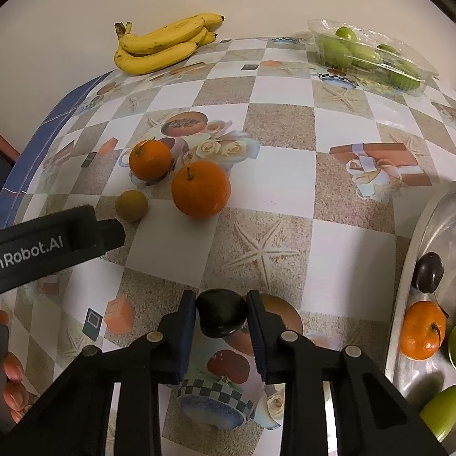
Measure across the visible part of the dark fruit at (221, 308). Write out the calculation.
Real size ~ 2.7 cm
Edge pixels: (218, 288), (227, 335)
Apparent size = sqrt((227 - 218)**2 + (335 - 288)**2) = 48 px
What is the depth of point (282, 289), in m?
0.13
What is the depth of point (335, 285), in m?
0.12
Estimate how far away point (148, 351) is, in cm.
6.8
